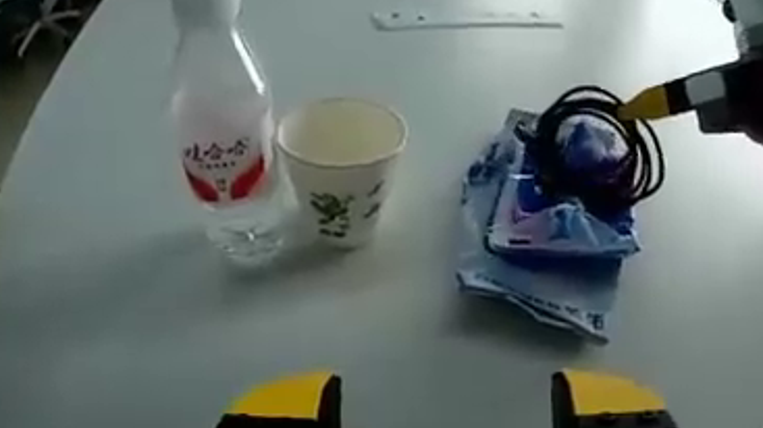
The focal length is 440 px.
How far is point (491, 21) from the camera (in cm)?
58.7
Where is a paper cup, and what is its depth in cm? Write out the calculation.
Pixel: (339, 146)
Endpoints: (309, 226), (355, 98)
Size in the image = sqrt((355 - 309)^2 + (226 - 98)^2) = 136 px
Actual size ≈ 8.4 cm
Distance from the camera = focal length * actual size / size in the image = 440 * 8.4 / 136 = 27.2 cm
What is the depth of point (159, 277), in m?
0.236
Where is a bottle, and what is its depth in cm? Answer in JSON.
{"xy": [219, 100], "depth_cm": 17.8}
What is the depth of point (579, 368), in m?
0.241
